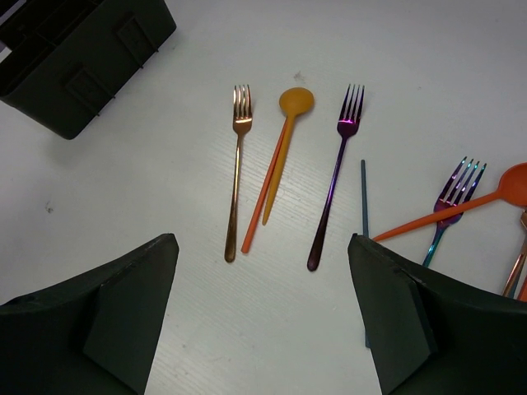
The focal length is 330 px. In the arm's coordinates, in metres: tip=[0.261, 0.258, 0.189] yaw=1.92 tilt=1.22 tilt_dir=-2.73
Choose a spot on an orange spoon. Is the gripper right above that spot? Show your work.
Orange spoon: pixel (511, 191)
Spot straight below the gripper: (295, 283)
Error right in the picture ≈ 0.212 m
Error up in the picture ≈ 0.080 m
Picture right, in the arm's axes = (cos(yaw), sin(yaw)) = (cos(1.92), sin(1.92)) = (-0.342, 0.940)
Picture up, in the arm's axes = (-sin(yaw), cos(yaw)) = (-0.940, -0.342)
Move = error right × picture right + error up × picture up = 0.212 × (-0.342, 0.940) + 0.080 × (-0.940, -0.342) = (-0.148, 0.172) m
Goal = tip + move = (0.261, 0.258) + (-0.148, 0.172) = (0.113, 0.430) m
Distance to move = √((-0.148)² + 0.172²) = 0.227 m
Lined up (within 0.02 m)? 0.227 ≥ 0.02, so no
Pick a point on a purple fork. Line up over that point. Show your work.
Purple fork: pixel (350, 118)
Spot straight below the gripper: (295, 283)
Error right in the picture ≈ 0.069 m
Error up in the picture ≈ 0.179 m
Picture right, in the arm's axes = (cos(yaw), sin(yaw)) = (cos(1.92), sin(1.92)) = (-0.342, 0.940)
Picture up, in the arm's axes = (-sin(yaw), cos(yaw)) = (-0.940, -0.342)
Move = error right × picture right + error up × picture up = 0.069 × (-0.342, 0.940) + 0.179 × (-0.940, -0.342) = (-0.192, 0.004) m
Goal = tip + move = (0.261, 0.258) + (-0.192, 0.004) = (0.069, 0.262) m
Distance to move = √((-0.192)² + 0.004²) = 0.192 m
Lined up to begin with (within 0.02 m)? 0.192 ≥ 0.02, so no
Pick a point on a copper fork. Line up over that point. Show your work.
Copper fork: pixel (242, 115)
Spot straight below the gripper: (295, 283)
Error right in the picture ≈ -0.056 m
Error up in the picture ≈ 0.199 m
Picture right, in the arm's axes = (cos(yaw), sin(yaw)) = (cos(1.92), sin(1.92)) = (-0.342, 0.940)
Picture up, in the arm's axes = (-sin(yaw), cos(yaw)) = (-0.940, -0.342)
Move = error right × picture right + error up × picture up = -0.056 × (-0.342, 0.940) + 0.199 × (-0.940, -0.342) = (-0.168, -0.121) m
Goal = tip + move = (0.261, 0.258) + (-0.168, -0.121) = (0.093, 0.137) m
Distance to move = √((-0.168)² + (-0.121)²) = 0.207 m
Lined up to begin with (within 0.02 m)? 0.207 ≥ 0.02, so no
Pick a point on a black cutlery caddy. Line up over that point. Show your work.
Black cutlery caddy: pixel (77, 49)
Spot straight below the gripper: (295, 283)
Error right in the picture ≈ -0.235 m
Error up in the picture ≈ 0.260 m
Picture right, in the arm's axes = (cos(yaw), sin(yaw)) = (cos(1.92), sin(1.92)) = (-0.342, 0.940)
Picture up, in the arm's axes = (-sin(yaw), cos(yaw)) = (-0.940, -0.342)
Move = error right × picture right + error up × picture up = -0.235 × (-0.342, 0.940) + 0.260 × (-0.940, -0.342) = (-0.164, -0.310) m
Goal = tip + move = (0.261, 0.258) + (-0.164, -0.310) = (0.097, -0.052) m
Distance to move = √((-0.164)² + (-0.310)²) = 0.351 m
Lined up to begin with (within 0.02 m)? 0.351 ≥ 0.02, so no
